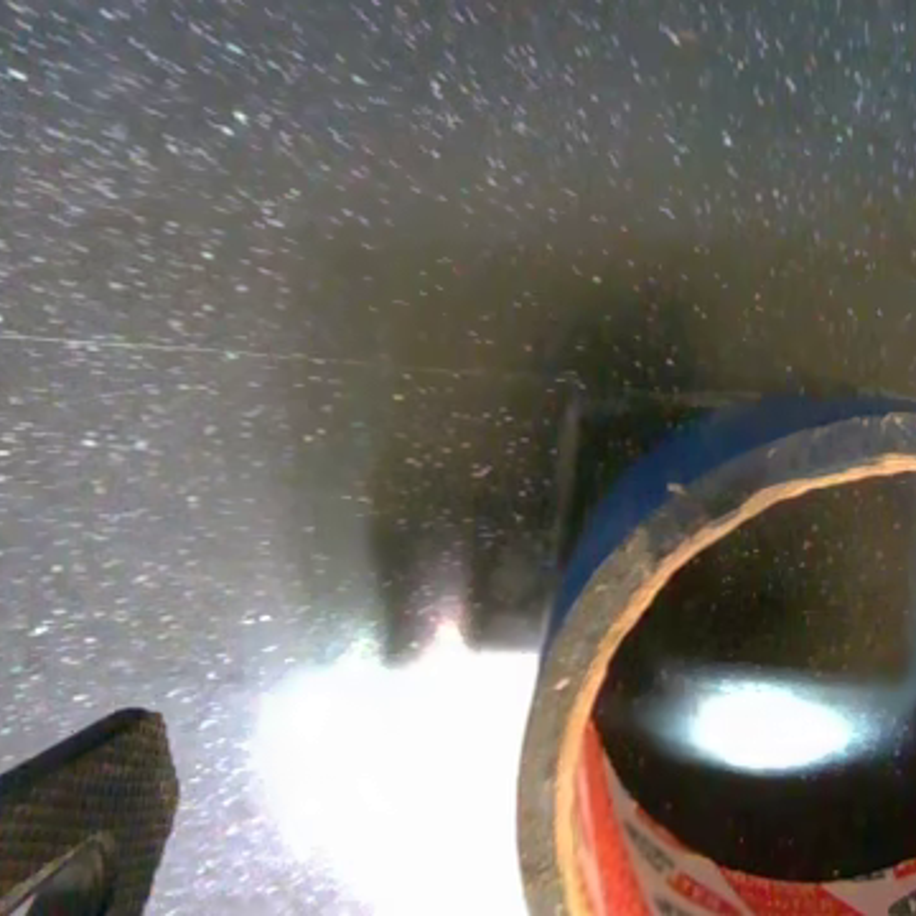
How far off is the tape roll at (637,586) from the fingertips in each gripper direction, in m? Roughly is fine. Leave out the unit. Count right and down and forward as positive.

[0.01, -0.02, 0.00]

